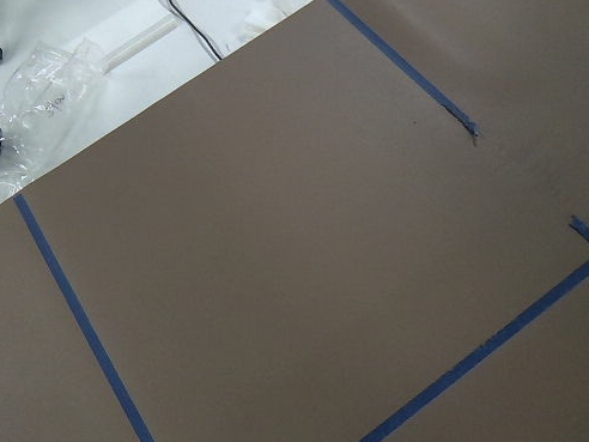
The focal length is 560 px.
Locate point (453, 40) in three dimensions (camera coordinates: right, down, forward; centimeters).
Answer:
(16.5, -18.8, 58.1)

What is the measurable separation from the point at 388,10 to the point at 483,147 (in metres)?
0.196

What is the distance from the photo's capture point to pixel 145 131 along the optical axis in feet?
1.918

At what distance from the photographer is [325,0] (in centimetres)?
62.6

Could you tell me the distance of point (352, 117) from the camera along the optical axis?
558 mm

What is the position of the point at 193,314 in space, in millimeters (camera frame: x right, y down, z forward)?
(-90, 83, 496)

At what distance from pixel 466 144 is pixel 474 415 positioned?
0.245 m

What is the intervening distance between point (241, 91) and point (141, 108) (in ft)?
0.669

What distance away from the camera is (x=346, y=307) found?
0.480 meters

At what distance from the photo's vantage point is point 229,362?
0.474 m

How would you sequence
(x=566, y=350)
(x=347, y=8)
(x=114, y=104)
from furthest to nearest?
(x=114, y=104) → (x=347, y=8) → (x=566, y=350)

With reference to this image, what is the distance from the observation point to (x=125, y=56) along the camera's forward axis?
772 mm

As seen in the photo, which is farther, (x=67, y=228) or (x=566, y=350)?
(x=67, y=228)

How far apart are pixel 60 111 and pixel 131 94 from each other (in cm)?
9.5

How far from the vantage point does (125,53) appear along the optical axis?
774 millimetres

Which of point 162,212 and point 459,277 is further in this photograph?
point 162,212

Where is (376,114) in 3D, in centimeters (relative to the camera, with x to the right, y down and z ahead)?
(8.2, -10.6, 55.7)

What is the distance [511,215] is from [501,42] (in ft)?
0.637

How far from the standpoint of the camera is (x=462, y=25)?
0.587 m

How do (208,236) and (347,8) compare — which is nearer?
(208,236)

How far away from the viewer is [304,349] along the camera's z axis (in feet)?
1.544

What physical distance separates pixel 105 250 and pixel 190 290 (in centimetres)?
9.7

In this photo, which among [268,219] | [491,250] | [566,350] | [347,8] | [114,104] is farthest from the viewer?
[114,104]
